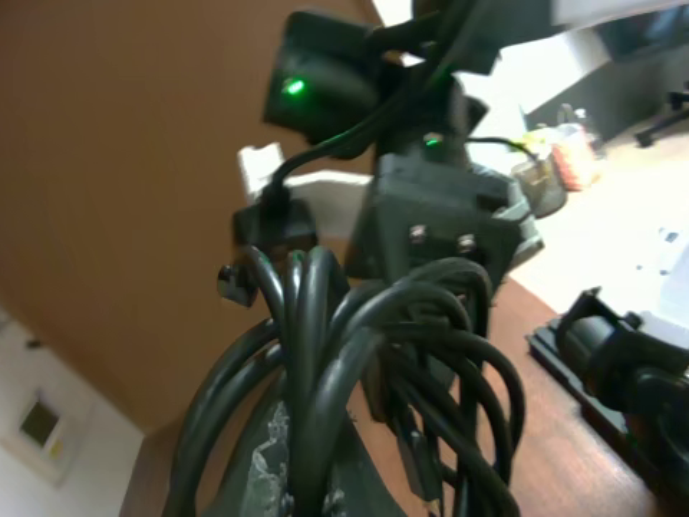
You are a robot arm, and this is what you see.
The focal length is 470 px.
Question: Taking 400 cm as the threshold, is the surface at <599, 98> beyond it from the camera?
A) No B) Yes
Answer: A) No

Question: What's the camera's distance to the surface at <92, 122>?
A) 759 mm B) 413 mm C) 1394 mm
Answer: A) 759 mm

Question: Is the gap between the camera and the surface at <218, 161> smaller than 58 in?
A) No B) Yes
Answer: B) Yes

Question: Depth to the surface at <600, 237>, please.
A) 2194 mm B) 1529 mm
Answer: A) 2194 mm

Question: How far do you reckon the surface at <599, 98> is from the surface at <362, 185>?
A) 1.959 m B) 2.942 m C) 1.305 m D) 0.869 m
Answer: B) 2.942 m

